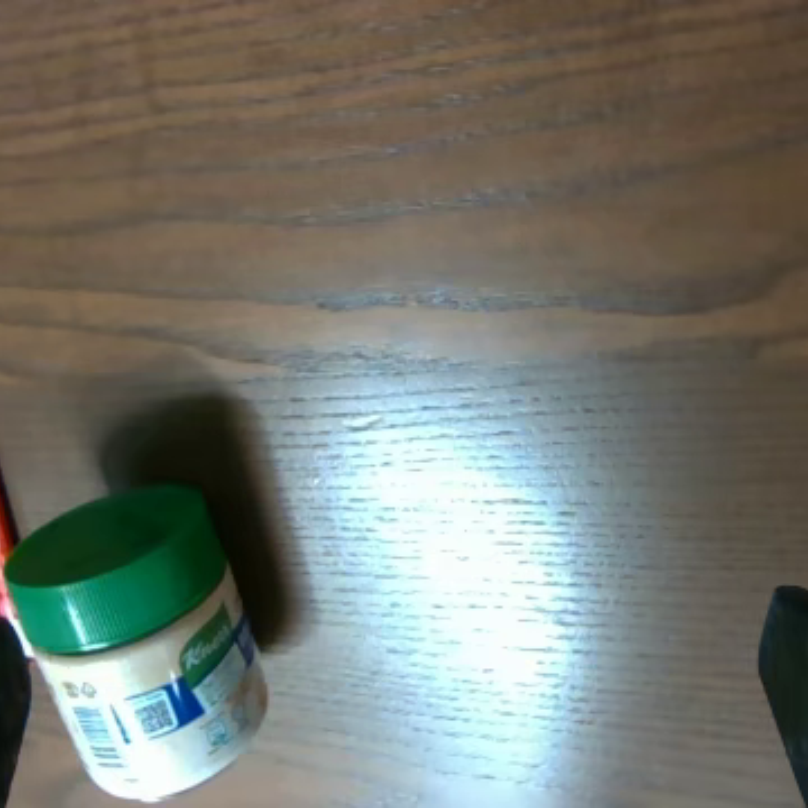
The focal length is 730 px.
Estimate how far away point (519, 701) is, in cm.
26.0
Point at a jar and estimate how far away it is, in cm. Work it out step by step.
Position in the image: (120, 575)
Endpoints: (48, 681), (240, 606)
Size in pixels = √((240 - 48)² + (681 - 606)²) = 206 px
True size ≈ 6.1 cm
Distance from the camera = focal length · true size / size in pixels = 730 · 6.1 / 206 = 21.6 cm
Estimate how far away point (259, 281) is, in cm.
22.7
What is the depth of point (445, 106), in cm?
19.4
